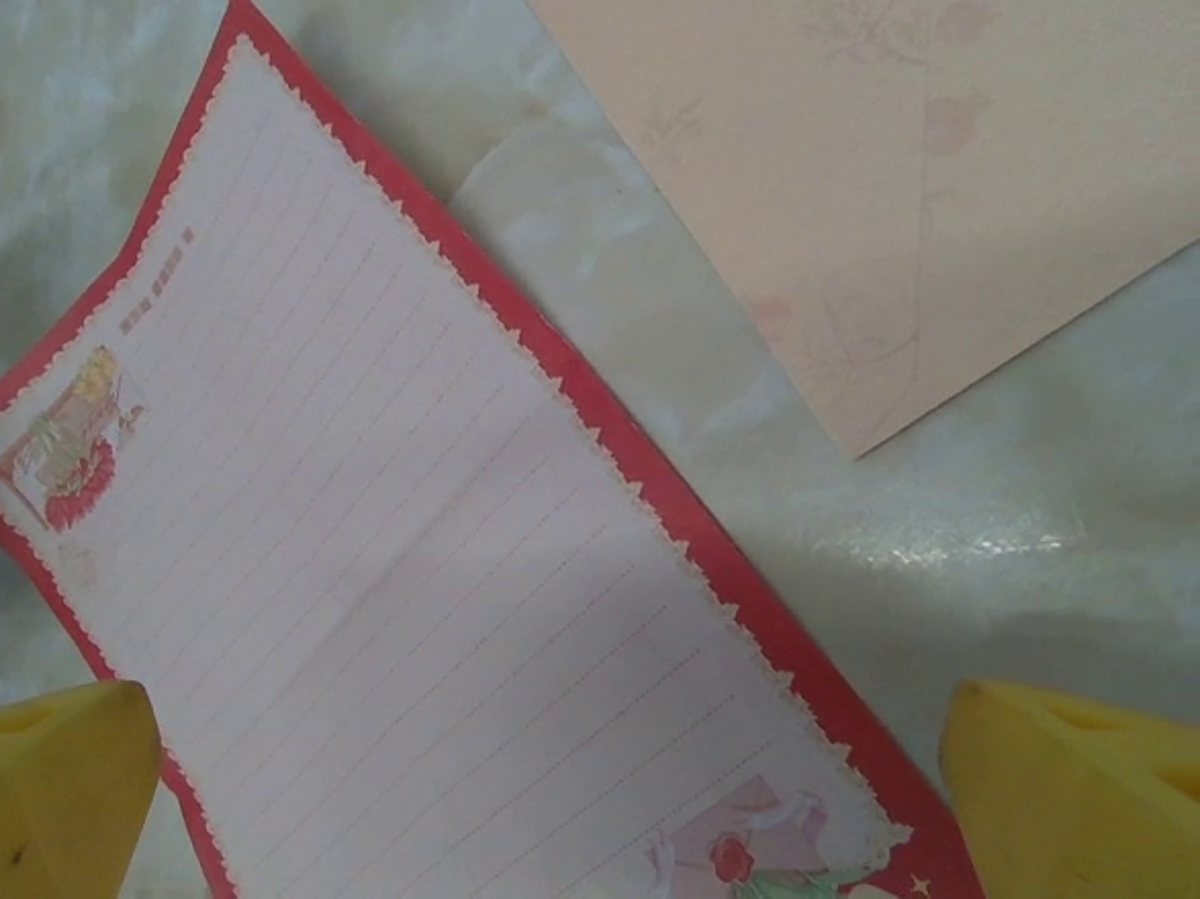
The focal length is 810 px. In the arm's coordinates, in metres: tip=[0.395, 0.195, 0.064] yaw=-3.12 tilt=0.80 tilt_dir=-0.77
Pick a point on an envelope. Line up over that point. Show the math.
Envelope: at (914, 123)
Spot straight below the gripper: (729, 647)
Error right in the image ≈ 0.033 m
Error up in the image ≈ 0.082 m
Image right, in the arm's axes = (cos(yaw), sin(yaw)) = (cos(-3.12), sin(-3.12)) = (-1.000, -0.022)
Image up, in the arm's axes = (-sin(yaw), cos(yaw)) = (0.022, -1.000)
Move = error right × image right + error up × image up = 0.033 × (-1.000, -0.022) + 0.082 × (0.022, -1.000) = (-0.031, -0.083) m
New position = tip + move = (0.395, 0.195) + (-0.031, -0.083) = (0.364, 0.112) m
Distance to move = √((-0.031)² + (-0.083)²) = 0.089 m
Already lined up (within 0.02 m)? 0.089 ≥ 0.02, so no
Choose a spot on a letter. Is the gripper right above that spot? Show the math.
Letter: at (403, 552)
Spot straight below the gripper: (729, 647)
Error right in the image ≈ -0.076 m
Error up in the image ≈ 0.013 m
Image right, in the arm's axes = (cos(yaw), sin(yaw)) = (cos(-3.12), sin(-3.12)) = (-1.000, -0.022)
Image up, in the arm's axes = (-sin(yaw), cos(yaw)) = (0.022, -1.000)
Move = error right × image right + error up × image up = -0.076 × (-1.000, -0.022) + 0.013 × (0.022, -1.000) = (0.076, -0.011) m
New position = tip + move = (0.395, 0.195) + (0.076, -0.011) = (0.471, 0.184) m
Distance to move = √(0.076² + (-0.011)²) = 0.077 m
Lined up (within 0.02 m)? 0.077 ≥ 0.02, so no
